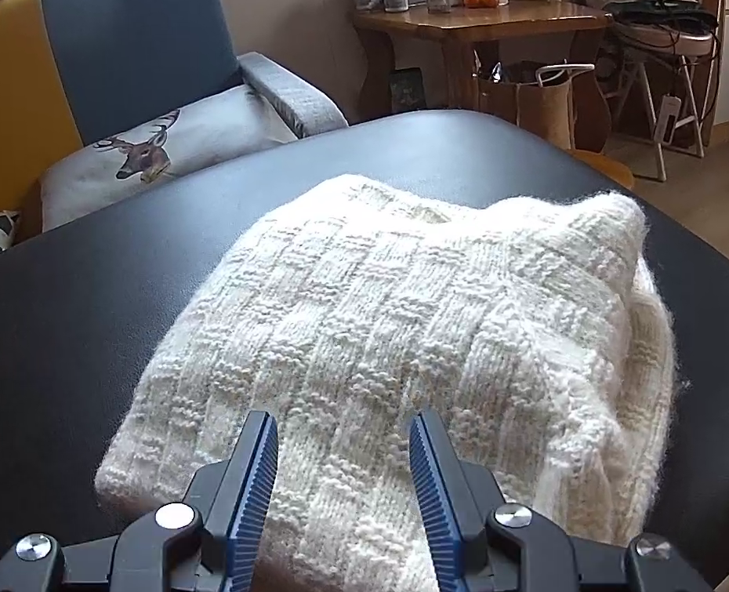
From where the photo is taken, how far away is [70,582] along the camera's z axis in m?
0.058

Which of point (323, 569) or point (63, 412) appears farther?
point (63, 412)

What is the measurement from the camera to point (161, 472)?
17.2cm

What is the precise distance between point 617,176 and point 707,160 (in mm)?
862

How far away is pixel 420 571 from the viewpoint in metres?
0.129

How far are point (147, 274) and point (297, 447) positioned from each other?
272mm

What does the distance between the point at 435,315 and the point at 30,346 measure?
1.098ft

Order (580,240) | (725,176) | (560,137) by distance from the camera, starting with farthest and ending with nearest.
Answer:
(725,176) > (560,137) > (580,240)

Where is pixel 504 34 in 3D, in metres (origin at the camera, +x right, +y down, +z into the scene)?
(0.296, -0.541, 0.863)

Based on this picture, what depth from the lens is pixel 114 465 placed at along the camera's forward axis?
0.182 m

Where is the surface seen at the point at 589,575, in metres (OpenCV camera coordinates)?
(0.039, 0.048, 0.066)

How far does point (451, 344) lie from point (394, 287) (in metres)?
0.038

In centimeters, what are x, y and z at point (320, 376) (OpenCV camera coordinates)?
(-1.6, 3.0, 17.6)

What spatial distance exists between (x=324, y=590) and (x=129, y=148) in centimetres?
83.7

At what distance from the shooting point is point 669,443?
20.4 cm

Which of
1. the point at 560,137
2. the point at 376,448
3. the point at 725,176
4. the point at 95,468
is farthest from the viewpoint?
the point at 725,176

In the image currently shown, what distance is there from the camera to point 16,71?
72.8cm

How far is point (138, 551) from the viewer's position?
0.064 meters

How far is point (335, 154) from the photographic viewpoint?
49.1 cm

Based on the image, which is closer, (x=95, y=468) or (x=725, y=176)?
(x=95, y=468)

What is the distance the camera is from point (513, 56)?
1054 millimetres

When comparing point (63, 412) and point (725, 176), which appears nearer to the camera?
point (63, 412)

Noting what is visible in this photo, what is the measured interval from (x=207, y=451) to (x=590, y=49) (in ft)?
4.118
